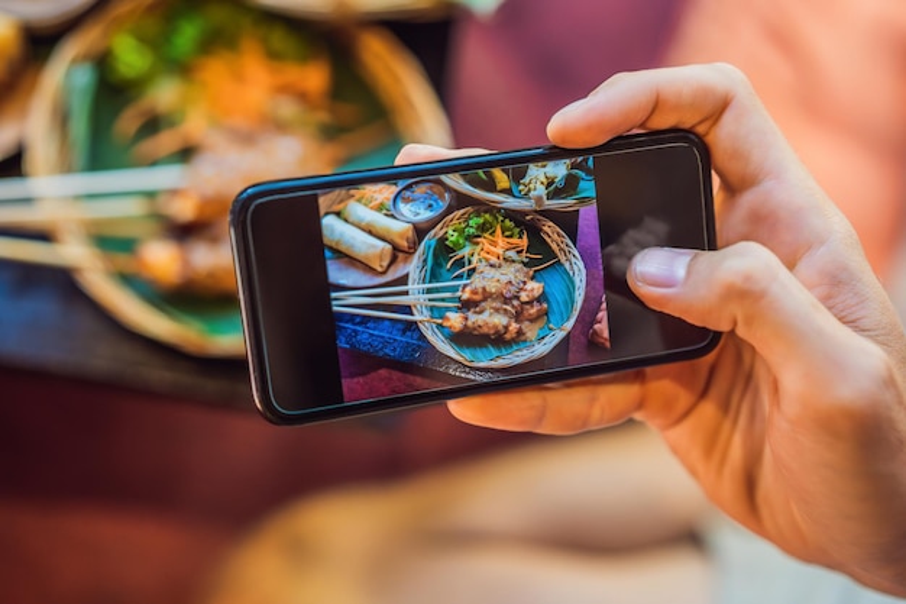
teleop here, will the smartphone fit between the pads at 10 cm open? Answer: yep
How far into the scene is the smartphone, counting from the camera, in cm? Answer: 37.9 cm
Could you tell me how long the smartphone is in the real world, in cm? Answer: 14.5 cm
